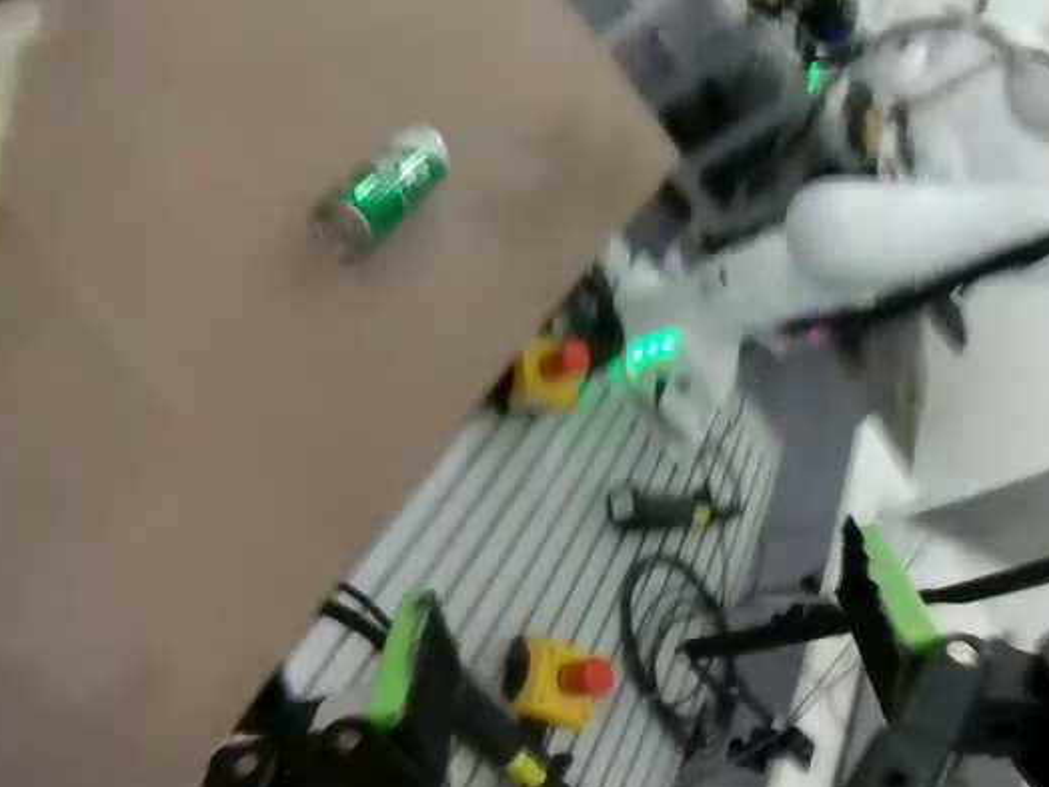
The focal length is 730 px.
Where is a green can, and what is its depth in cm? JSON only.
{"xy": [365, 209], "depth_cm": 49.7}
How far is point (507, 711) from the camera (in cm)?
59.8
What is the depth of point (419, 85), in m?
0.654
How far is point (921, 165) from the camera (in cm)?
232.6
